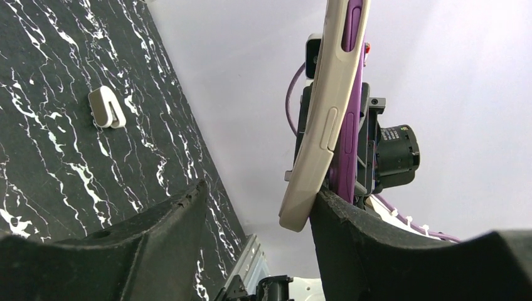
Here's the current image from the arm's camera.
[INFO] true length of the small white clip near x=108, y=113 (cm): 6
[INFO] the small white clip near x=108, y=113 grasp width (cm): 4
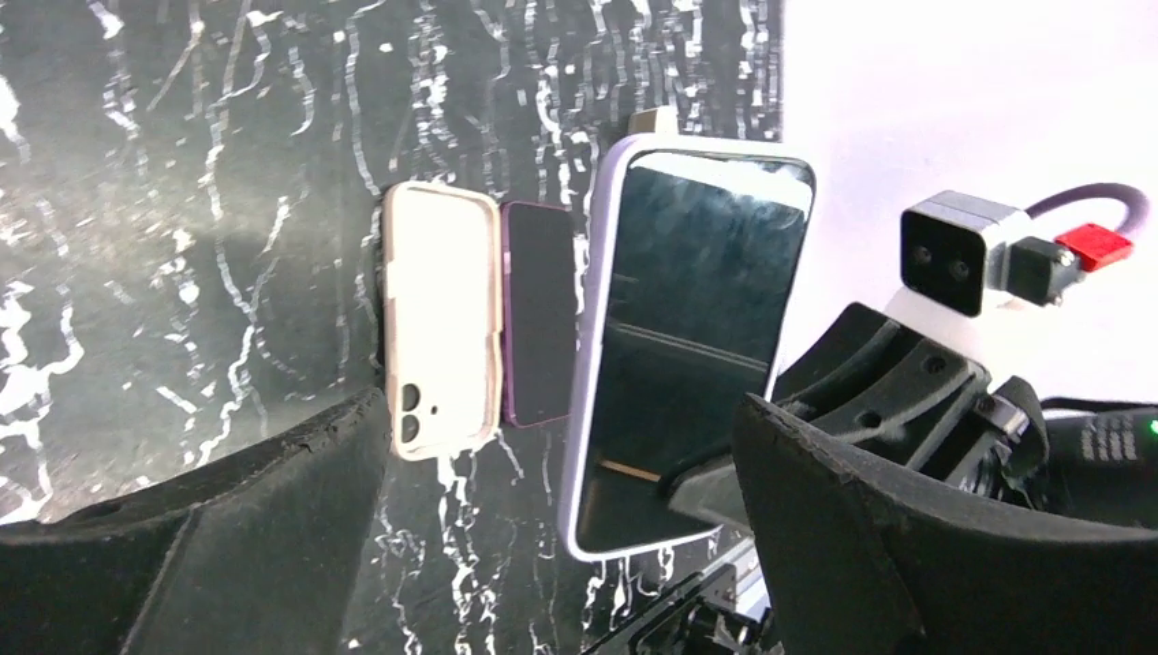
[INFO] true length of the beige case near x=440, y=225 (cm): 15
